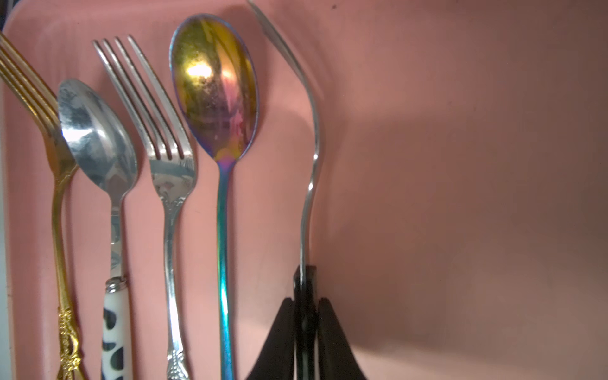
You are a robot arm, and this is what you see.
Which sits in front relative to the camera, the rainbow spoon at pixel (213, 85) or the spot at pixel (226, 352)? the rainbow spoon at pixel (213, 85)
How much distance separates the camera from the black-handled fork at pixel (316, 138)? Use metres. about 0.097m
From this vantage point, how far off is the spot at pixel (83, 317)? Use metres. about 0.130m
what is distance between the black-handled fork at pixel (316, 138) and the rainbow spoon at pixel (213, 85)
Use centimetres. about 4.7cm
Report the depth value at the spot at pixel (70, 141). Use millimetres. about 103mm
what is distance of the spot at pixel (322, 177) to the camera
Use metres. about 0.098m
